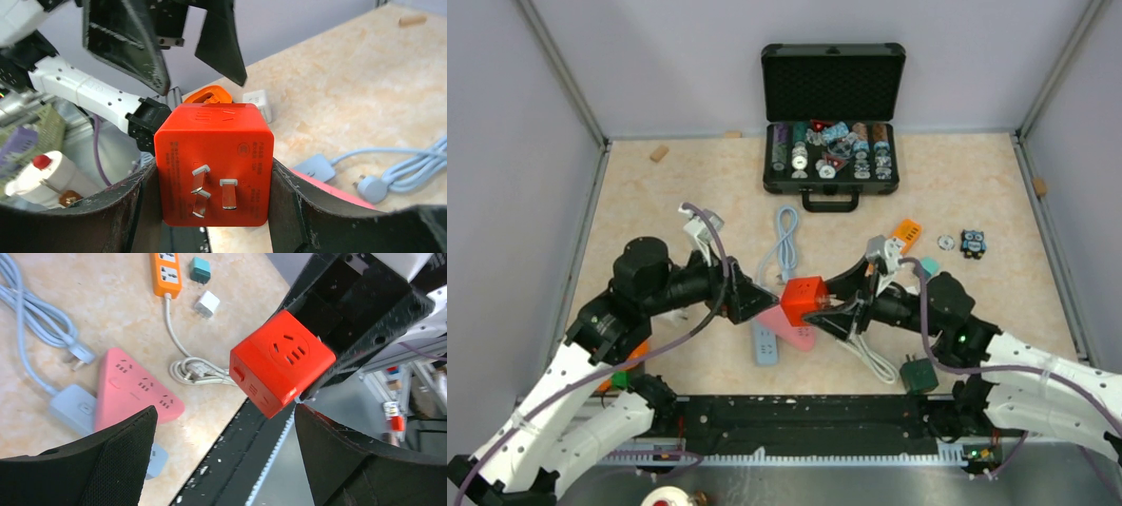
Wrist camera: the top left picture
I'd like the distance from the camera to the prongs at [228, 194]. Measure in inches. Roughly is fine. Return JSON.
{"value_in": 4}

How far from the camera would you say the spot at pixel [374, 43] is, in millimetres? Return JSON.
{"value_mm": 585}

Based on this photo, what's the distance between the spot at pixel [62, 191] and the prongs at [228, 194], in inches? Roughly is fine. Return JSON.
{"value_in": 15}

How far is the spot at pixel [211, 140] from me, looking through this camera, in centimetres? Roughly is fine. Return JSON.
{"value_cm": 11}

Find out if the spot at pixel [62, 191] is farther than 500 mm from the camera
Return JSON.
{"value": false}

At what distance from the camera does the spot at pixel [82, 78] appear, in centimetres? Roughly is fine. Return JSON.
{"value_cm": 43}

